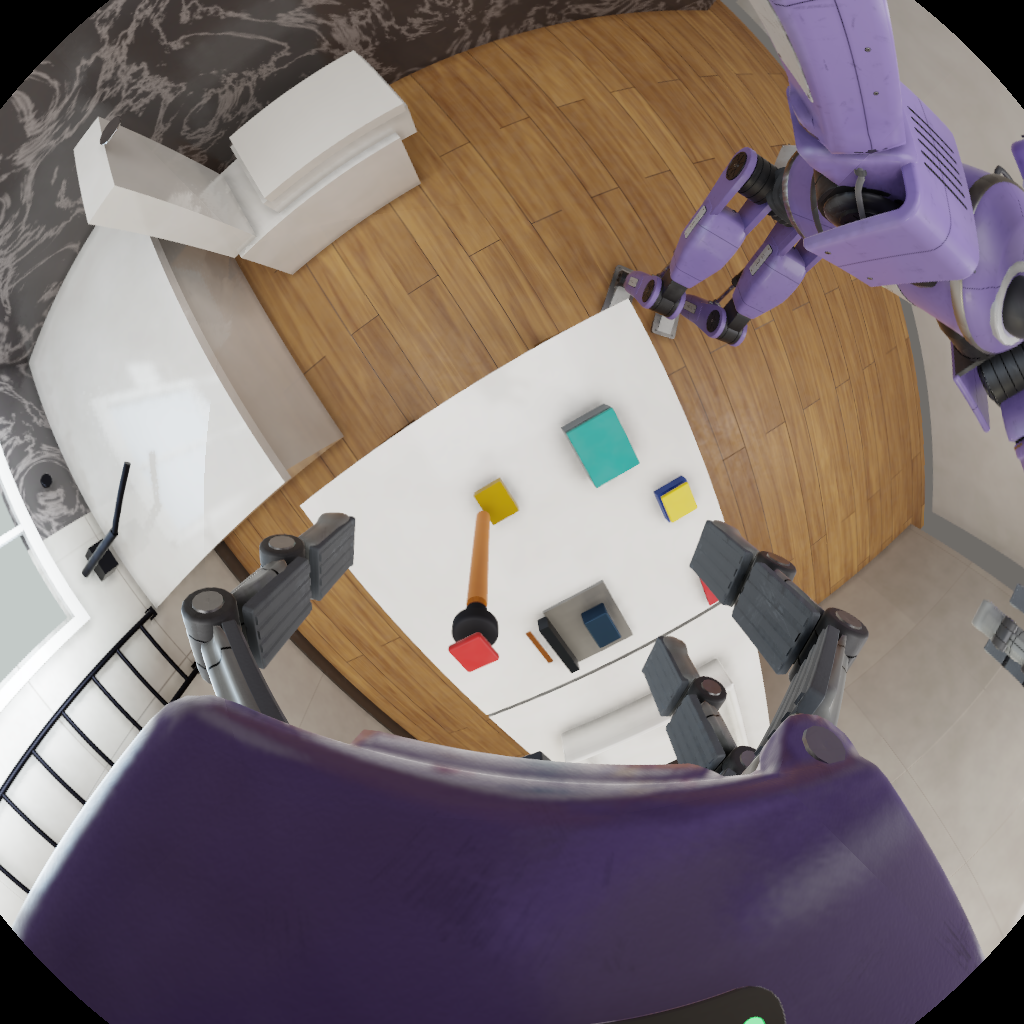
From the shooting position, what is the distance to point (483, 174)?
41.93 inches

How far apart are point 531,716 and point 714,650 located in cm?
46.9

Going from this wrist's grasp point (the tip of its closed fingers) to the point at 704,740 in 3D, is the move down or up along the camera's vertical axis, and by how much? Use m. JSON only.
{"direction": "down", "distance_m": 0.050}

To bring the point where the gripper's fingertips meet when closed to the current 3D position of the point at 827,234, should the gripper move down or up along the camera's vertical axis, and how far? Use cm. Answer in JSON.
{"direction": "up", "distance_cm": 26.4}

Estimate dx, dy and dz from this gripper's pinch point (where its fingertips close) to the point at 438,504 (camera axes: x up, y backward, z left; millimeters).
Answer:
(36, -505, 126)

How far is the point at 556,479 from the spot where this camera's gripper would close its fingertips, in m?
0.508

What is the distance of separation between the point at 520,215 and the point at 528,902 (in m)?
1.569

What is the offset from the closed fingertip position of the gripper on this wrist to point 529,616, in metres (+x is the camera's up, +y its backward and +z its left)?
(-0.179, -0.598, -0.031)

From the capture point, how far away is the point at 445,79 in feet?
2.823

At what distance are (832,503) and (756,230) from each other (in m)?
1.424

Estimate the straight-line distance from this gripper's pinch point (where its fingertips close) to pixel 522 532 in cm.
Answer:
53.1

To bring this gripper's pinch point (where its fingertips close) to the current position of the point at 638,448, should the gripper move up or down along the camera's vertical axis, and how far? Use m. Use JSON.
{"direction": "up", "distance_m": 0.130}

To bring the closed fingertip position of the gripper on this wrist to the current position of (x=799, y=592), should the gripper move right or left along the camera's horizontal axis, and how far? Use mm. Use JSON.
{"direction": "right", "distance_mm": 75}

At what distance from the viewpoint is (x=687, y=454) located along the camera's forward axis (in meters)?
0.633

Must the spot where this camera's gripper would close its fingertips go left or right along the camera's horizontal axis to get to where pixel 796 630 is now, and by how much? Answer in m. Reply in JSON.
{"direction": "right", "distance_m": 0.069}

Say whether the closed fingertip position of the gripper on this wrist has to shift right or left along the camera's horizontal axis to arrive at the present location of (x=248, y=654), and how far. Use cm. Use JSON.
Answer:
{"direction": "left", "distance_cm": 5.7}

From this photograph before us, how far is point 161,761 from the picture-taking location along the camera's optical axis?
0.017m

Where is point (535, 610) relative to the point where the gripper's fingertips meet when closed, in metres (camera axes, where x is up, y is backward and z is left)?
(-0.166, -0.593, -0.042)

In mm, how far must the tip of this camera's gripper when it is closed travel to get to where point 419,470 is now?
514

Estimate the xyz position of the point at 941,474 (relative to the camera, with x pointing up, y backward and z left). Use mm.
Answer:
(255, -1497, -2915)
